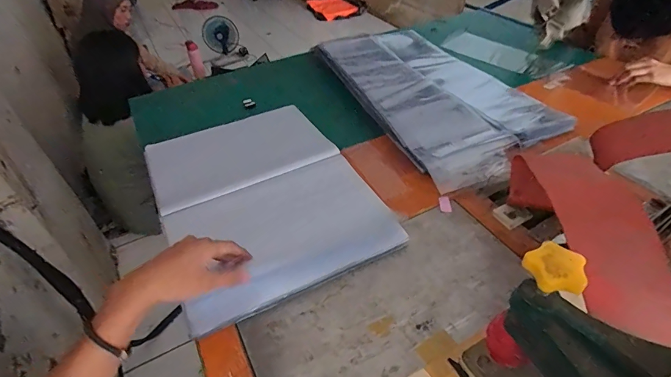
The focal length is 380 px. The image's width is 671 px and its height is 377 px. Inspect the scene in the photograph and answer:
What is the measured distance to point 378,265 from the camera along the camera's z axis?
0.550m

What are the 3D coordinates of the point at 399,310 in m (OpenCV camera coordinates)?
(0.084, 0.161, 0.497)

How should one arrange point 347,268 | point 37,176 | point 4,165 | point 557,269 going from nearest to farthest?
1. point 557,269
2. point 347,268
3. point 4,165
4. point 37,176

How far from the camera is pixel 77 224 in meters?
1.386

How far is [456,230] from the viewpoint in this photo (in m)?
0.596

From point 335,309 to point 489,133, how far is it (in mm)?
427

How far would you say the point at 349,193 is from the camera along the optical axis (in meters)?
0.628

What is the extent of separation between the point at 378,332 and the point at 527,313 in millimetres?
238

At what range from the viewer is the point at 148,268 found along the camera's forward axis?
0.429m

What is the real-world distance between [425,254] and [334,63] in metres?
0.568

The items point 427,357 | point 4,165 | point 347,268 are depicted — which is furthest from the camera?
point 4,165

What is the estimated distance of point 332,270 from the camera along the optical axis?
540 mm

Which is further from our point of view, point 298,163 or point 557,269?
point 298,163

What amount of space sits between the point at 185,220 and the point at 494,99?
0.701 metres

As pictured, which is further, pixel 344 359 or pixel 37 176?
pixel 37 176

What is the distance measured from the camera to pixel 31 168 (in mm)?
1154

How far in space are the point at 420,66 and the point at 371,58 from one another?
14.1 cm

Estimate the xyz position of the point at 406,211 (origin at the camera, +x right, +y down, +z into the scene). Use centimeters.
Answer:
(11.8, 3.8, 62.7)

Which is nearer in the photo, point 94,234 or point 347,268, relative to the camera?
point 347,268

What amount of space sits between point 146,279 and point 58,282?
0.701 metres

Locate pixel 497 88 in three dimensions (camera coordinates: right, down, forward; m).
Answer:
(0.375, -0.232, 0.875)

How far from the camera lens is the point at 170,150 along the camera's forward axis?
753mm

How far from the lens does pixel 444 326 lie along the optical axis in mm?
480
